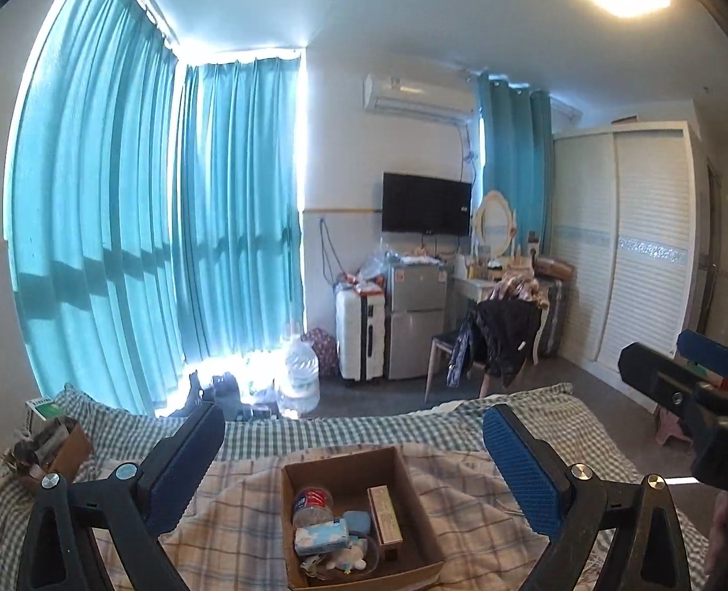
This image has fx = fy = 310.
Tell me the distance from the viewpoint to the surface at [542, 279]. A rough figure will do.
90in

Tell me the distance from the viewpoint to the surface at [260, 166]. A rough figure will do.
81in

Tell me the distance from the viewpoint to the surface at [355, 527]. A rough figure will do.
15in

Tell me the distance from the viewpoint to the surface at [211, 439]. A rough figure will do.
4in

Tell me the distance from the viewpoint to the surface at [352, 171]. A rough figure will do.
83in

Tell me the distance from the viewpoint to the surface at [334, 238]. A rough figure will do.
87in

